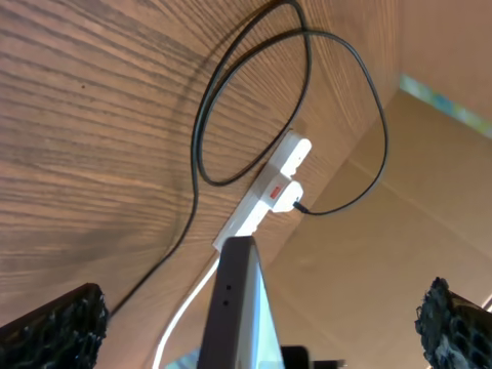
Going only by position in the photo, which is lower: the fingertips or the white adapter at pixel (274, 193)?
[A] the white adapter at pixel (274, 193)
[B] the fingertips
[B] the fingertips
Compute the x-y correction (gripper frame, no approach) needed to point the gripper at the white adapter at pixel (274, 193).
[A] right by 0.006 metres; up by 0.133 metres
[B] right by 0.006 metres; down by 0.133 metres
[B] right by 0.006 metres; down by 0.133 metres
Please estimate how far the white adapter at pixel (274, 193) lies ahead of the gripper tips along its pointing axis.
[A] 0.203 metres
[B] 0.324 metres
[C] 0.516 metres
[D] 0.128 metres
[B] 0.324 metres
